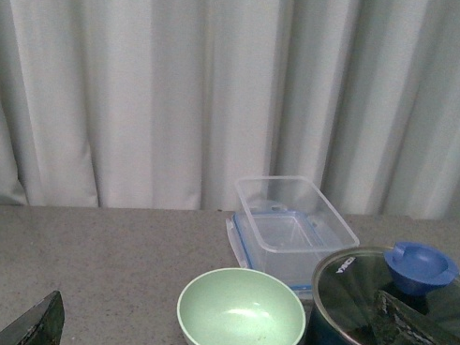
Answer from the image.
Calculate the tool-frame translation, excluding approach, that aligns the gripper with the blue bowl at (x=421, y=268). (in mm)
207 millimeters to the right and 136 millimeters down

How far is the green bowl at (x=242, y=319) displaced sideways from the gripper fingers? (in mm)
65 millimeters to the right

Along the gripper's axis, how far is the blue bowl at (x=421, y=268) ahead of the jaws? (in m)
0.188 meters

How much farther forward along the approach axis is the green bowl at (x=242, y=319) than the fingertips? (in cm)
24.5 centimeters

